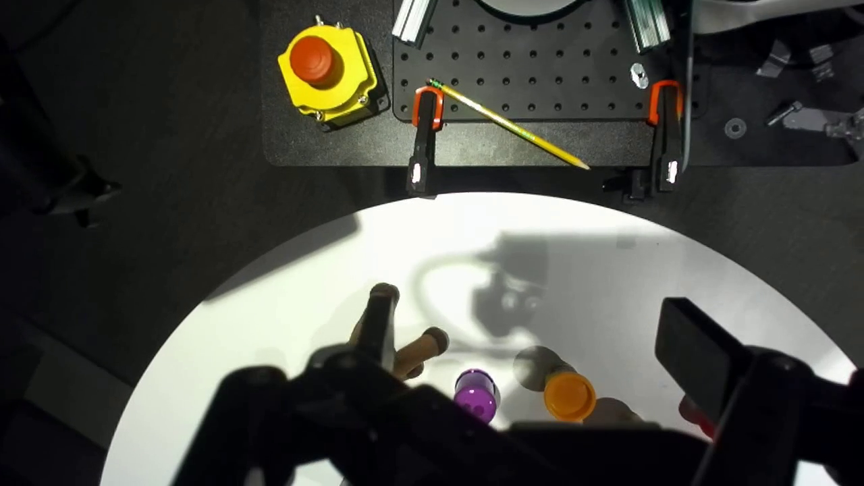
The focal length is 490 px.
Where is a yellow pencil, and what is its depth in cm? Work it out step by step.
Pixel: (509, 125)
Endpoints: (427, 80), (588, 169)
Span in the image = √((588 - 427)² + (169 - 80)²) = 184 px
Physical span ≈ 18.5 cm
Depth = focal length · physical span / span in the image = 490 · 18.5 / 184 = 49.3 cm
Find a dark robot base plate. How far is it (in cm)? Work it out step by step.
Pixel: (558, 88)
Endpoints: (393, 60), (670, 59)
Span in the image = √((670 - 393)² + (60 - 59)²) = 277 px
Physical span ≈ 27.4 cm
Depth = focal length · physical span / span in the image = 490 · 27.4 / 277 = 48.5 cm
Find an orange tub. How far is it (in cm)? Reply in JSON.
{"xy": [570, 397], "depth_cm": 49.9}
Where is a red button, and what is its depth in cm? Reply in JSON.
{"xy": [324, 67], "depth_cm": 43.7}
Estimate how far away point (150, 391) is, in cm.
61.6
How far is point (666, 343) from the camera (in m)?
0.154
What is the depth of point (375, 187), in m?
1.327
